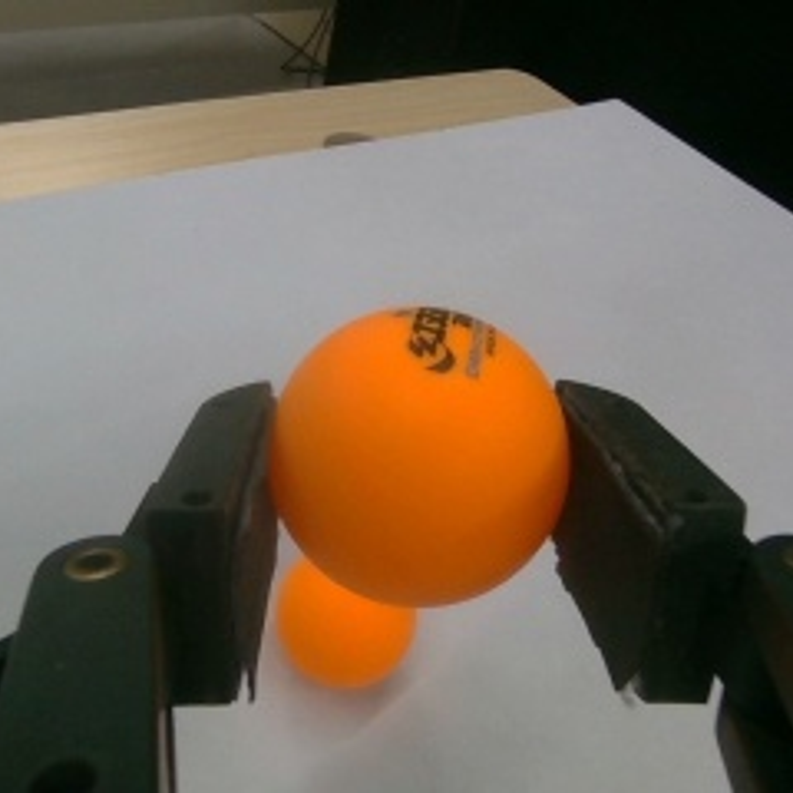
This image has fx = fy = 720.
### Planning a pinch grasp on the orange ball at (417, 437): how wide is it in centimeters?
3.3 centimeters.

